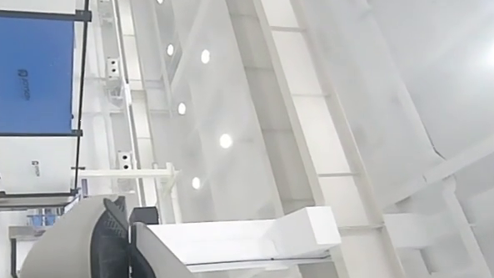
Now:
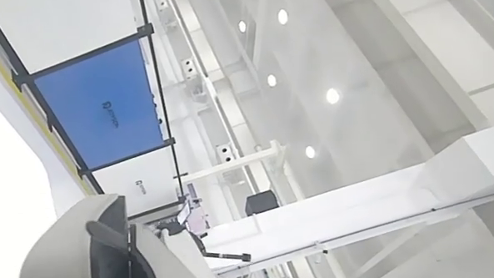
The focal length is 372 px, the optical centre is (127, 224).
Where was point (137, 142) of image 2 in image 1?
[45, 122]
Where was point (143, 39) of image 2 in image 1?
[79, 23]
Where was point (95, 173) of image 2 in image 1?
out of view
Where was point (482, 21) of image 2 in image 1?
[343, 121]
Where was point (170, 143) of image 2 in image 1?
[77, 134]
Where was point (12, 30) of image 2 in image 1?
out of view
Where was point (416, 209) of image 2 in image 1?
[261, 255]
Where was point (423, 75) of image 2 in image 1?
[292, 148]
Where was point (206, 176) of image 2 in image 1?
[101, 176]
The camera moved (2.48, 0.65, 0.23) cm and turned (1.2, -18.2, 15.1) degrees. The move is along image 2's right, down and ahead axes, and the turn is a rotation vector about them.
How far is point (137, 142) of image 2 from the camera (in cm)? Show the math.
In image 1: (45, 122)
Lens distortion: small
Without the rotation = (45, 122) rotated by (-1.2, 18.2, -15.1) degrees = (141, 142)
Disparity in x = 141 − 137 = 4 px, too small to triangulate
Depth by eye ≈ 353.0 cm
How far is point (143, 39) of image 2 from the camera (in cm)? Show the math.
In image 1: (79, 23)
Lens distortion: small
Without the rotation = (79, 23) rotated by (-1.2, 18.2, -15.1) degrees = (148, 39)
Disparity in x = 148 − 143 = 5 px, too small to triangulate
Depth by eye ≈ 263.1 cm
